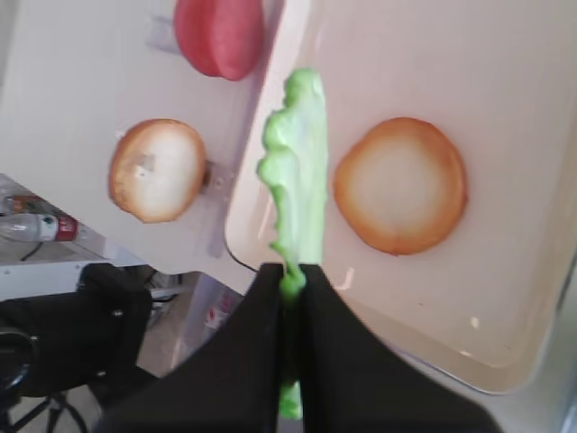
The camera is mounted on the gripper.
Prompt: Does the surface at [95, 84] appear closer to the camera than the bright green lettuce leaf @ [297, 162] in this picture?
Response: no

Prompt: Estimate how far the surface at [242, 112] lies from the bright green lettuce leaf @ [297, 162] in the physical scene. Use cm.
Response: 31.6 centimeters

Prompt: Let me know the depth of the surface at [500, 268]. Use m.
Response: 0.300 meters

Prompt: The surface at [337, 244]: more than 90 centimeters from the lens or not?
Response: no

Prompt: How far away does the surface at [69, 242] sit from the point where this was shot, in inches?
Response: 44.9 inches

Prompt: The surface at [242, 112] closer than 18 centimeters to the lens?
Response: no

